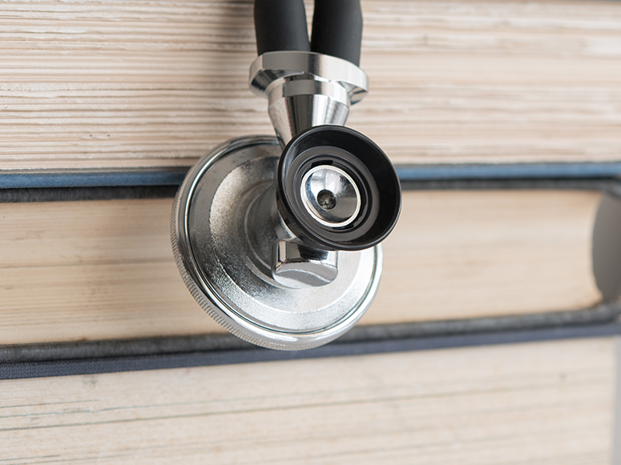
Query: If you measured straight from the stethoscope chest piece at (x=269, y=247) to the spot at (x=498, y=225) with a ruler, what would you get?
A) 0.8 cm B) 7.5 cm C) 1.7 cm D) 3.6 cm
Result: B)
Query: Can you tell me which is farther away, the stethoscope chest piece or the spot at (x=498, y=225)?
A) the spot at (x=498, y=225) B) the stethoscope chest piece
Result: A)
Query: I'm wondering how far the spot at (x=433, y=106) is from the spot at (x=455, y=96).
Result: 0.6 cm
Query: Compute the depth of the spot at (x=403, y=280) in camera coordinates.
A) 34.7 cm B) 17.6 cm
Result: A)
Query: Give me the range from the camera to the spot at (x=433, y=106).
A) 12.5 cm B) 34.5 cm C) 20.8 cm
Result: B)
